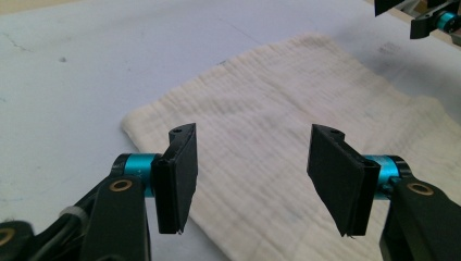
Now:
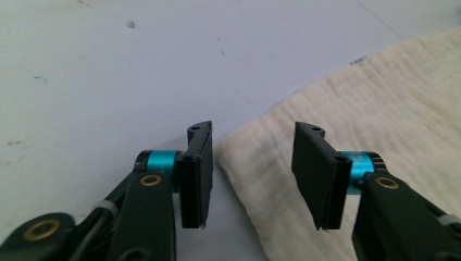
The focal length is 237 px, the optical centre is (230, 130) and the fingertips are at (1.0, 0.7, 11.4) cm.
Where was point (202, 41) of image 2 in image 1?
[115, 64]
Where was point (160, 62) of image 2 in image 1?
[85, 80]
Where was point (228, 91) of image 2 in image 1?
[131, 90]
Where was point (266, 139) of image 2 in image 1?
[153, 113]
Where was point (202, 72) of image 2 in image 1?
[114, 82]
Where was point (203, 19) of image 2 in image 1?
[116, 50]
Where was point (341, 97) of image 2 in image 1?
[208, 85]
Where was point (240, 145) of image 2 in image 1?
[137, 118]
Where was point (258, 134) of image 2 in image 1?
[147, 110]
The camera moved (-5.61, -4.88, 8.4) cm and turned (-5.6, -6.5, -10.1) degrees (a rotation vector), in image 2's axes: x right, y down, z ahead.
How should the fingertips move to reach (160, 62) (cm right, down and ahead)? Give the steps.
In image 1: (85, 80)
Lens distortion: small, but the point shifts too little to triangulate reliably
Depth ≈ 13.5 cm
Right of the camera = (x − centre x) × depth / focal length = (160 − 230) × 13.5 / 237 = -4.0 cm
Down from the camera = (y − centre y) × depth / focal length = (62 − 130) × 13.5 / 237 = -3.9 cm
From the fingertips = (right, down, depth) − fingertips = (-4.0, -3.9, 13.5) − (1.0, 0.7, 11.4) = (-5.0, -4.6, 2.1) cm
Would closing now pinch that exact spot? no
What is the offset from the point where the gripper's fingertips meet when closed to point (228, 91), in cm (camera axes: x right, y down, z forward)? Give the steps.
In image 1: (131, 90)
Lens distortion: small
Without the rotation = (131, 90) rotated by (5.6, 6.5, 10.1) degrees = (169, 53)
Parallax in x = 169 − 228 = -59 px
Pixels from centre = 169 − 230 = -61 px
Depth = (focal length × move right − pixels from centre × move ahead) / parallax = (237 × (-5.61) − (-61) × 8.4) / (-59) = (-1329.57 − (-512.4)) / (-59) = -817.17 / (-59) = 13.9 cm
Right of the camera = (x − centre x) × depth / focal length = (228 − 230) × 13.9 / 237 = -0.1 cm
Down from the camera = (y − centre y) × depth / focal length = (91 − 130) × 13.9 / 237 = -2.3 cm
From the fingertips = (right, down, depth) − fingertips = (-0.1, -2.3, 13.9) − (1.0, 0.7, 11.4) = (-1.1, -3.0, 2.5) cm
Would closing now pinch that exact spot? no
